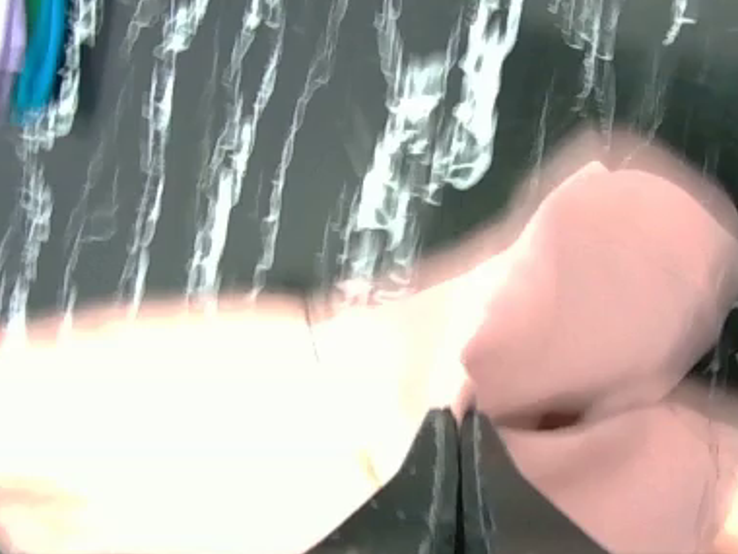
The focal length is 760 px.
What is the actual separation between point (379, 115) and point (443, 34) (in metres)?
0.045

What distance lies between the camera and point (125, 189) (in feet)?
1.497

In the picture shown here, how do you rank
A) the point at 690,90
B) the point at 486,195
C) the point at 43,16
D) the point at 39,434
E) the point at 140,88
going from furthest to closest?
the point at 43,16
the point at 140,88
the point at 39,434
the point at 486,195
the point at 690,90

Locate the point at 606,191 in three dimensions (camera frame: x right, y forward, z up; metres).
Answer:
(0.074, 0.231, 0.027)

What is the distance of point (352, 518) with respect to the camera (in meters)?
0.092

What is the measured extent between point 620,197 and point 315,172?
174mm

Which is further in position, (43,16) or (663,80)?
(43,16)

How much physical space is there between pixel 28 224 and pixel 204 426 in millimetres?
249

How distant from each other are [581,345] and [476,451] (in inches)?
4.16

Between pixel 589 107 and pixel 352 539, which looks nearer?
pixel 352 539

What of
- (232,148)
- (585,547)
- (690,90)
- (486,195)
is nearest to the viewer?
(585,547)

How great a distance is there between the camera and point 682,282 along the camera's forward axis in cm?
23.0

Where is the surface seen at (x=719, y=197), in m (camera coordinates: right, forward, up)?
(0.123, 0.255, 0.028)

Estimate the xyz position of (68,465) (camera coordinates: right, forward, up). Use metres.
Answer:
(-0.141, 0.374, -0.090)

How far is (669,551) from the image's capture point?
20.1 centimetres

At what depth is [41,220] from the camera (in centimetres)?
50.9

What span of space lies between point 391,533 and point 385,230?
10.38 inches

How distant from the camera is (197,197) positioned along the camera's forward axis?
419 millimetres

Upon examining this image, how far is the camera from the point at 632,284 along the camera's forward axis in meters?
0.222

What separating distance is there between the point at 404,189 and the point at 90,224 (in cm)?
22.8

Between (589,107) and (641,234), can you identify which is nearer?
(641,234)

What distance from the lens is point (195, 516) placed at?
36.0 centimetres

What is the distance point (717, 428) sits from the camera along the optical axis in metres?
0.243
